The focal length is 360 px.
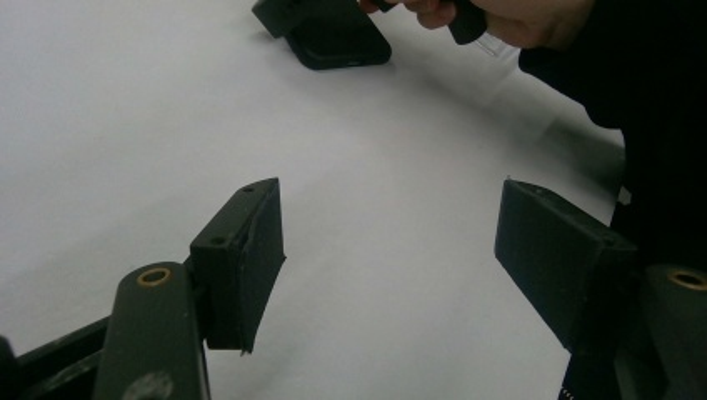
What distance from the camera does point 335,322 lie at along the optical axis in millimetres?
165

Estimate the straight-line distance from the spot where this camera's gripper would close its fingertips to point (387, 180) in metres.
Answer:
0.109

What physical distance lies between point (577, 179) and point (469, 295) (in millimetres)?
170

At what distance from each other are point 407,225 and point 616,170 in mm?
242

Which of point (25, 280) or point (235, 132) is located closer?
point (25, 280)

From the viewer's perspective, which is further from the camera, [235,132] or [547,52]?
[547,52]

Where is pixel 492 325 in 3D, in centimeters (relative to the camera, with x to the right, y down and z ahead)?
(7.5, 6.8, 19.5)

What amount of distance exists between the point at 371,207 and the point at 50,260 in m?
0.144

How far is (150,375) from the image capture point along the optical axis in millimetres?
47

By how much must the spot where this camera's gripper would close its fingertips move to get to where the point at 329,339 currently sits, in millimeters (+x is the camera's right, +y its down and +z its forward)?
(-21, 60, 49)

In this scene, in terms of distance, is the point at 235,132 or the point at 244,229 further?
the point at 235,132

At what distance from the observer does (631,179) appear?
31.0 cm

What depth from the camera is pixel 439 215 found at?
220mm

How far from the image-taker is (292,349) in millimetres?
153

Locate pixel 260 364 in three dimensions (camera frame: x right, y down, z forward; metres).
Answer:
(-0.037, 0.066, 0.146)

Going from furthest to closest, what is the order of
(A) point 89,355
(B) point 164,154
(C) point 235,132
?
(C) point 235,132, (B) point 164,154, (A) point 89,355

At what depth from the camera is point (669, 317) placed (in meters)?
0.056

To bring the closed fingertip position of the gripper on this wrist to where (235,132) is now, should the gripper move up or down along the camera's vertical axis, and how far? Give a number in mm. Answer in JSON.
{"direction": "up", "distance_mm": 39}

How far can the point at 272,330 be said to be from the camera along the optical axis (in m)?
0.153

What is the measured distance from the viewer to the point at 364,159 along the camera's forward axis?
0.222 m

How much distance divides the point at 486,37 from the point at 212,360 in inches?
14.31

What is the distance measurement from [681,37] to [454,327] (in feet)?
0.774

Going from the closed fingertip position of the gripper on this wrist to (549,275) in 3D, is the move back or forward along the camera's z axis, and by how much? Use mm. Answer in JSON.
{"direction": "back", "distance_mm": 28}

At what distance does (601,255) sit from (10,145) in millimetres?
213

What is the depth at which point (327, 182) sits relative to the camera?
0.665 feet

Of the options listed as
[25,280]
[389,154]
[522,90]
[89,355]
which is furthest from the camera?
[522,90]

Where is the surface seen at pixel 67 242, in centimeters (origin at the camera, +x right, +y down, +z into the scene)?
(-11.3, 1.7, 14.2)
